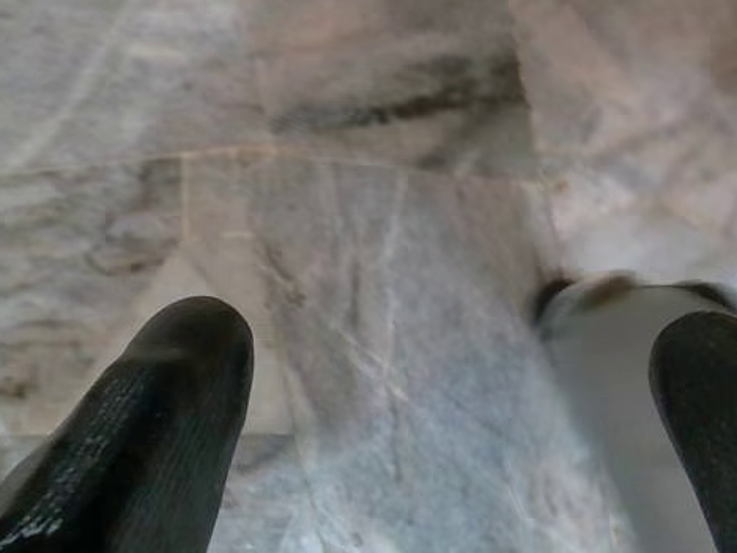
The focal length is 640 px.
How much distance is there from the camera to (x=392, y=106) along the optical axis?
2.150 feet

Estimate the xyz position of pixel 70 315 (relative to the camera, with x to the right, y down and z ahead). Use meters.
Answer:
(-0.346, 0.047, 0.768)

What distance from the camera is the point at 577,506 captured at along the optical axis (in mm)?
639

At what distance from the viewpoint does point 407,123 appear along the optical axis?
0.653m

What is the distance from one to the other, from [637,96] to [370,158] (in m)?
0.267

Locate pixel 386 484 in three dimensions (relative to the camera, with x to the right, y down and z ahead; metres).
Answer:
(0.020, 0.224, 0.684)

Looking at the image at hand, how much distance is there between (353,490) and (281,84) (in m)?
0.441

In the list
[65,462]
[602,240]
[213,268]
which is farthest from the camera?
[213,268]

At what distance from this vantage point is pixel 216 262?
714 mm

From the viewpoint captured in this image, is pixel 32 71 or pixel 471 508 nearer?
pixel 471 508

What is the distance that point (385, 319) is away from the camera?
672 mm

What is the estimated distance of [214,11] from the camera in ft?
2.293

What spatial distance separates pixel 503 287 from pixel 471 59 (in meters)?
0.230

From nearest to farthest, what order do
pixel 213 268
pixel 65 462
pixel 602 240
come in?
pixel 65 462, pixel 602 240, pixel 213 268

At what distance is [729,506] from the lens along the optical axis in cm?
7.8

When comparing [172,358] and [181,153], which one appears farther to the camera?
[181,153]

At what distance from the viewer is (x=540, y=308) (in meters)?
0.633

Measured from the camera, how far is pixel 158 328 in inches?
3.47

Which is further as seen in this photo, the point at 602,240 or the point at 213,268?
the point at 213,268

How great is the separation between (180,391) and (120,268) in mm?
719

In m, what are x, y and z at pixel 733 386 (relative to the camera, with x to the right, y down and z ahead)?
(0.047, 0.014, 0.078)

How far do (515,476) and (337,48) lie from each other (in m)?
0.479

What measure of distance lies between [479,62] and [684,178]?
0.752 feet
